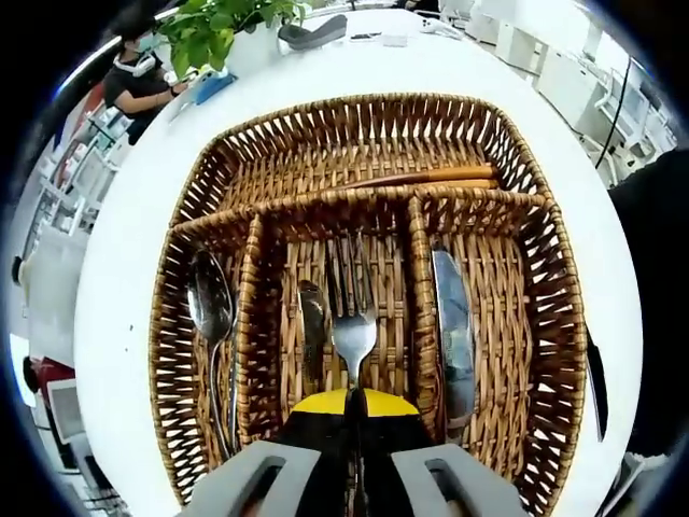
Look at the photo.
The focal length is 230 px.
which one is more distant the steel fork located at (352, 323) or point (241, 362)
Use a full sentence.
Of the pair the steel fork located at (352, 323) and point (241, 362), the one farther out is the steel fork located at (352, 323).
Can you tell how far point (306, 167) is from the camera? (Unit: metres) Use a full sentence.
Measured from the camera, point (306, 167) is 0.171 m away.
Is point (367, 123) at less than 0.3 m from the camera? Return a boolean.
true
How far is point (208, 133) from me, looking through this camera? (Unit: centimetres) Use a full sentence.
From the viewpoint of this photo, point (208, 133) is 24.5 cm away.
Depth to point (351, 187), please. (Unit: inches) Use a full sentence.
Point (351, 187) appears at a camera distance of 6.0 in.
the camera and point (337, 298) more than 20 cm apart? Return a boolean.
false
